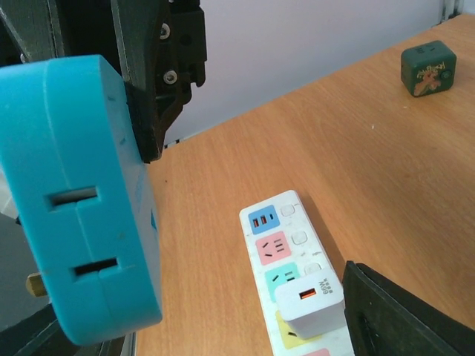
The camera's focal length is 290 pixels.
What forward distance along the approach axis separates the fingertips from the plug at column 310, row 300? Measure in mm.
83 mm
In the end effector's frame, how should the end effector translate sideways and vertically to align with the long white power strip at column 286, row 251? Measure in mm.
right 52 mm, down 136 mm
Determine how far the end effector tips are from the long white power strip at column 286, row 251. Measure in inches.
9.0 in
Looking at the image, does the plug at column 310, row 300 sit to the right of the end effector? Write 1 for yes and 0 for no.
1
